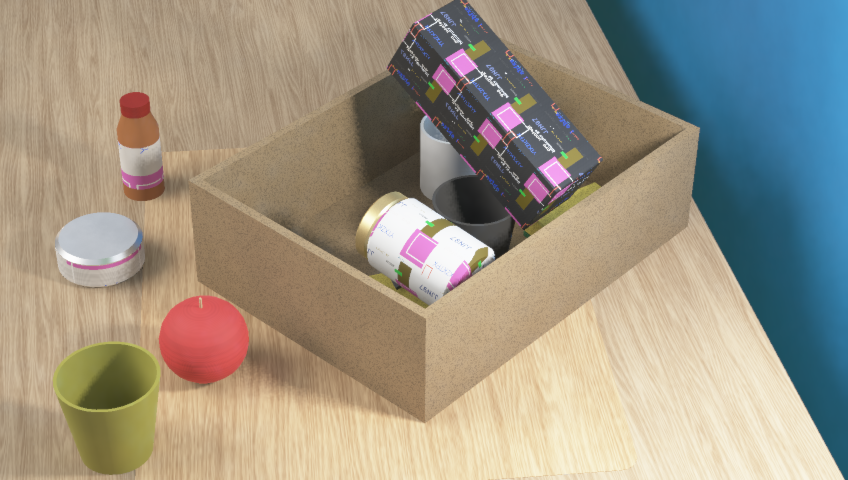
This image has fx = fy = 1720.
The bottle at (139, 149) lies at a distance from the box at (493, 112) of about 0.39 m.
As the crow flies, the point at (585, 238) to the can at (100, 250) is 0.47 m.
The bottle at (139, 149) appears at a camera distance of 1.75 m.
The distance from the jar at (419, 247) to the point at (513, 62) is 0.21 m.
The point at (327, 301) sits 1.54 m from the camera.
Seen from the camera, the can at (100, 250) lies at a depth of 1.66 m.
